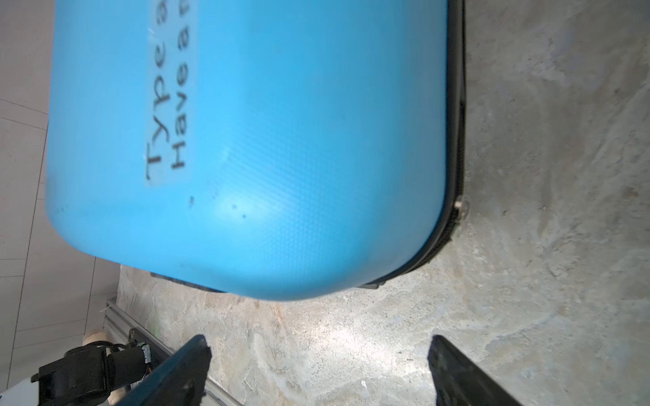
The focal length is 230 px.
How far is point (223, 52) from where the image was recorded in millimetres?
68

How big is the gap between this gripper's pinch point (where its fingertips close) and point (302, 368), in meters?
0.23

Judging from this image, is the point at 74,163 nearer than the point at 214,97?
No

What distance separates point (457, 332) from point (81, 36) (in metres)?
0.34

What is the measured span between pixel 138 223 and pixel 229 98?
0.07 metres

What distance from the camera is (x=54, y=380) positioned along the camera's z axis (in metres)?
0.38

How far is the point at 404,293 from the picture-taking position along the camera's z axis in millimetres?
224

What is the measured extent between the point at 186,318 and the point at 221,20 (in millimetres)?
485

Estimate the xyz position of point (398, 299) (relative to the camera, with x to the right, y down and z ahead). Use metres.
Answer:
(0.085, 0.076, 0.226)

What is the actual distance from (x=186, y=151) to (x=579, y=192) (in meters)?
0.25

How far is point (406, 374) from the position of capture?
217mm

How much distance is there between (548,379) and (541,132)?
17.3cm

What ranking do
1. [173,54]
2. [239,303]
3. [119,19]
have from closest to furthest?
[173,54]
[119,19]
[239,303]

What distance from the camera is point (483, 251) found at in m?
0.19

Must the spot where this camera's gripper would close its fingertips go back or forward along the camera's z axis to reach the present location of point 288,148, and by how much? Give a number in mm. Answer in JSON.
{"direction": "back", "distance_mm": 35}

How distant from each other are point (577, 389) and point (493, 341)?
0.05m

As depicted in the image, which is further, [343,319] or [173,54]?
[343,319]

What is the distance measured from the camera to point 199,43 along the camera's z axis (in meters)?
0.07

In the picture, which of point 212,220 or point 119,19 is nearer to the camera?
point 212,220

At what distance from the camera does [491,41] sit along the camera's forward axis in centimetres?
20.2

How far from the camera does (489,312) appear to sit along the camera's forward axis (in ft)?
0.61

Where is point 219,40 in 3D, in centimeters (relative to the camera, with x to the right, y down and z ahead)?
(-2.8, -5.1, 6.9)

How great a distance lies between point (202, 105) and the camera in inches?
2.86

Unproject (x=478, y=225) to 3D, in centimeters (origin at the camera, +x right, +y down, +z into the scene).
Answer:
(14.2, 0.6, 19.5)

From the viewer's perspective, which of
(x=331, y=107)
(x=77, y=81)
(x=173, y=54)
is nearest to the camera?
(x=331, y=107)

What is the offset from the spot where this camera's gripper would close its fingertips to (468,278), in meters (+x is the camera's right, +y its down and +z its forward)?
(0.135, -0.002, 0.102)

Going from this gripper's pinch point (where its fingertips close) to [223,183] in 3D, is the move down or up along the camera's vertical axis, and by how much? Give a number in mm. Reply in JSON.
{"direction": "up", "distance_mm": 60}
